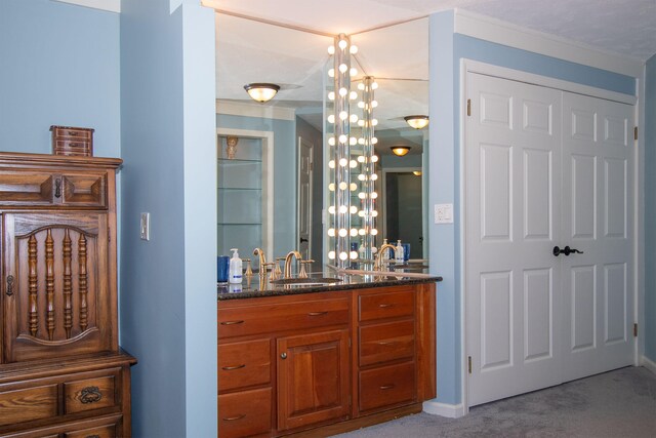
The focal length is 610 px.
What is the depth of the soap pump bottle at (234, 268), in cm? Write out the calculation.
Endpoints: (235, 248), (235, 284)
Actual span ≈ 17.5 cm
Span in pixels = 284 - 248 = 36 px
Distance = focal length · actual span / span in pixels = 610 · 17.5 / 36 = 296.5 cm
